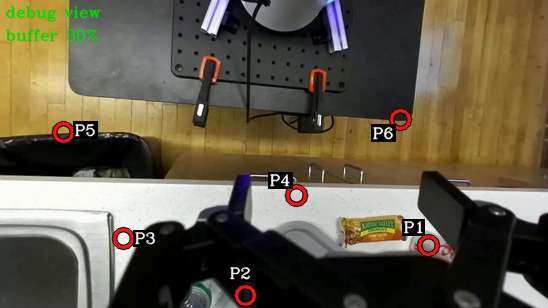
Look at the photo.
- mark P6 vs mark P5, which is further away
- Mark P5
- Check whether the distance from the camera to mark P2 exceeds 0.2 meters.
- Nope
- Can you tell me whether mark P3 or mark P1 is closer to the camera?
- Mark P3
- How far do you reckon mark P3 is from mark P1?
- Approx. 0.521 meters
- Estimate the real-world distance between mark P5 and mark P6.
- Approx. 1.196 meters
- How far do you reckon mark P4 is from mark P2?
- Approx. 0.430 meters
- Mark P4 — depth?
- Approx. 0.529 meters
